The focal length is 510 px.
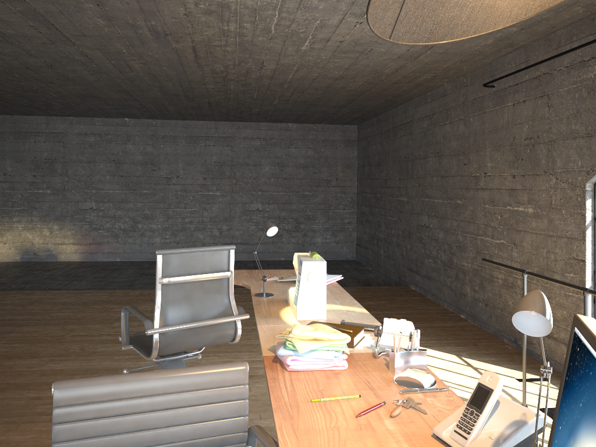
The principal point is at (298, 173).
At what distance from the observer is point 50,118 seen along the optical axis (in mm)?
9232

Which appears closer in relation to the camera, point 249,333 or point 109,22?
point 109,22

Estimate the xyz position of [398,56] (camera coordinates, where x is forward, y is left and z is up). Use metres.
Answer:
(4.62, -0.90, 1.06)

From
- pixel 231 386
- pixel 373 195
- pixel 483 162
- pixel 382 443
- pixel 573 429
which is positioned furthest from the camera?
pixel 373 195

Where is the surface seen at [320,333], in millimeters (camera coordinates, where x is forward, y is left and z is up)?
(1705, -74, -532)

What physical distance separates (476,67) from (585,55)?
5.00 ft

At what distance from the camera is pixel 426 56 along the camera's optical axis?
4.61 metres

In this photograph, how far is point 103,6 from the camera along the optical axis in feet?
11.2

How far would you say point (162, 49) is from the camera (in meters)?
4.51

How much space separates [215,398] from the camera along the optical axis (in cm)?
135

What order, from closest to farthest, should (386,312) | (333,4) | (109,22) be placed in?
(333,4) → (109,22) → (386,312)

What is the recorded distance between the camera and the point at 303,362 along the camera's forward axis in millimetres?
1667

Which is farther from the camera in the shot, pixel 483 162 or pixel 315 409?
pixel 483 162

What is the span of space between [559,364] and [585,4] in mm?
2515

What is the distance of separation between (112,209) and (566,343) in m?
7.77

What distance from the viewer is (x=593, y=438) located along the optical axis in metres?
0.68

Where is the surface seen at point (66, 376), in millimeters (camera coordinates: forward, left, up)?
(3538, 1593, -1400)

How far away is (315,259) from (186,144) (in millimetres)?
7549

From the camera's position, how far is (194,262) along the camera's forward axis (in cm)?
267

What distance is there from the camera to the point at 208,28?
12.7 ft

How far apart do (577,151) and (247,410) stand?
3146 millimetres

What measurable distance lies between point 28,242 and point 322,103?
5.89 meters

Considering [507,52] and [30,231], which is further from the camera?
[30,231]
